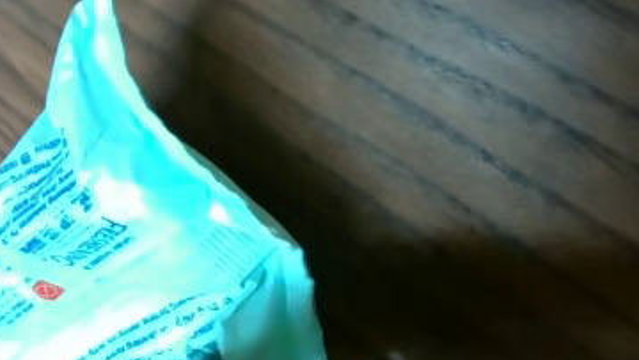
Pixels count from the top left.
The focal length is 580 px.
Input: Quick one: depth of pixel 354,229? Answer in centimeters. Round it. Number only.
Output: 10
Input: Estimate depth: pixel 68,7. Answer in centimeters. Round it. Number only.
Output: 11
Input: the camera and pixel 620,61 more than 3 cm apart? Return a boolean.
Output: true
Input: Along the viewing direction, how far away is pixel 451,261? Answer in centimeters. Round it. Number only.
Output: 9
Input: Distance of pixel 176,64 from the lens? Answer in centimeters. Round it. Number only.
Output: 11
